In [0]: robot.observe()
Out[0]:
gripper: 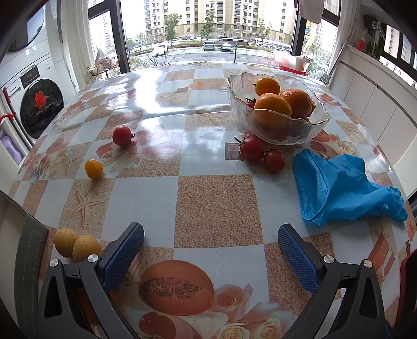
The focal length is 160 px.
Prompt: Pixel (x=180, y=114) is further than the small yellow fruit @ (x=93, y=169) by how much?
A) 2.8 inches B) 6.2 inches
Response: A)

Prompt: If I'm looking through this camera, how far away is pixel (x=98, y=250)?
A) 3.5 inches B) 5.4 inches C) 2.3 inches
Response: A)

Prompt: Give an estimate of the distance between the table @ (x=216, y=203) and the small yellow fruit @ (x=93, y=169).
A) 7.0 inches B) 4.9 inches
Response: B)

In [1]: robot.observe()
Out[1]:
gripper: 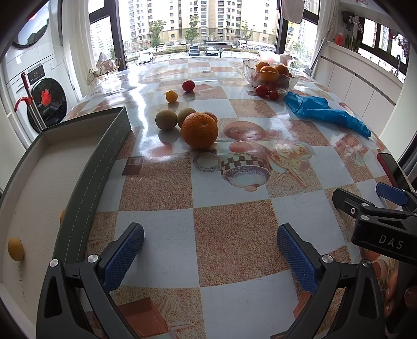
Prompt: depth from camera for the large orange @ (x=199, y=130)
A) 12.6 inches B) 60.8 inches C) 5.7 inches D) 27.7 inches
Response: C)

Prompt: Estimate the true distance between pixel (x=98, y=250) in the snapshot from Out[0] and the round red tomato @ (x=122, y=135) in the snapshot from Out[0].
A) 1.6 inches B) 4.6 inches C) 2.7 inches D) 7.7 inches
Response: B)

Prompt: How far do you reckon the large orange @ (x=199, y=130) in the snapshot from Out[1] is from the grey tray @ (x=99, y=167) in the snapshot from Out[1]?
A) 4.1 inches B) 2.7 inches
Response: A)

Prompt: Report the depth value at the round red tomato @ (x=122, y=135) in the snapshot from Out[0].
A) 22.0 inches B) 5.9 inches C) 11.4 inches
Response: B)

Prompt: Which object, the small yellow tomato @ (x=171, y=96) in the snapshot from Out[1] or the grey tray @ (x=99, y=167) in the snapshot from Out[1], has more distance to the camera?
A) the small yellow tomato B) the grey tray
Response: A)

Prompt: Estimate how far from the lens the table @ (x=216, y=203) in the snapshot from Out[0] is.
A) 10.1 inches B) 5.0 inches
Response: B)

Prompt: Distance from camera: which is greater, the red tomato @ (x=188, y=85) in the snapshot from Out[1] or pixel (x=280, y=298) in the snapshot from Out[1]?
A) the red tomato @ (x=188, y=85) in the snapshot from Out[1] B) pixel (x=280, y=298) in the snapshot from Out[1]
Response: A)

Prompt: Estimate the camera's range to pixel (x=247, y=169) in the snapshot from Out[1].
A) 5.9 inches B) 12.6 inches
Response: A)

